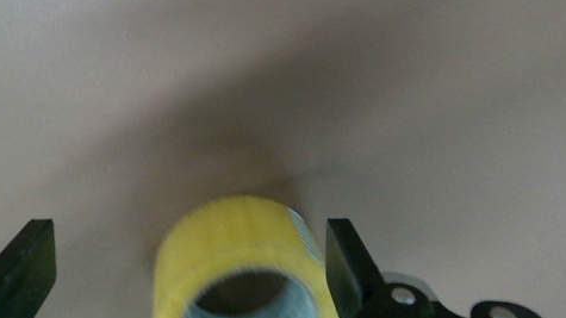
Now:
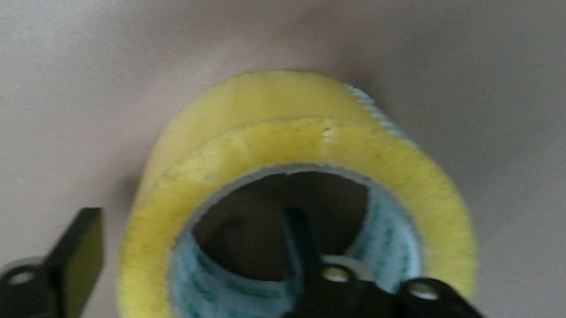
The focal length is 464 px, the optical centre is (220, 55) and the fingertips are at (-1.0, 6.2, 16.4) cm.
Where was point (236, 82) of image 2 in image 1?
[227, 206]
